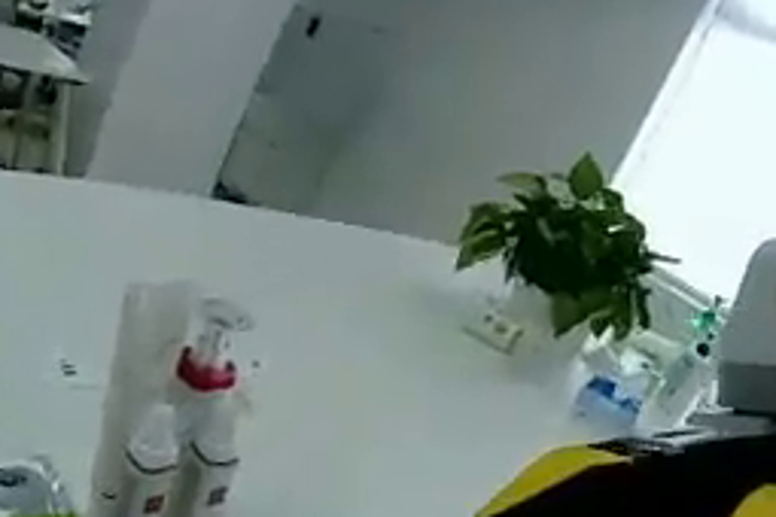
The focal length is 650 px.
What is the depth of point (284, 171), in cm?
340.3
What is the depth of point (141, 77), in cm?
223.8
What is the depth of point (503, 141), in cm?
277.0
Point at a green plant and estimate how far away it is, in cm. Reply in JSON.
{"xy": [567, 238], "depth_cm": 105.6}
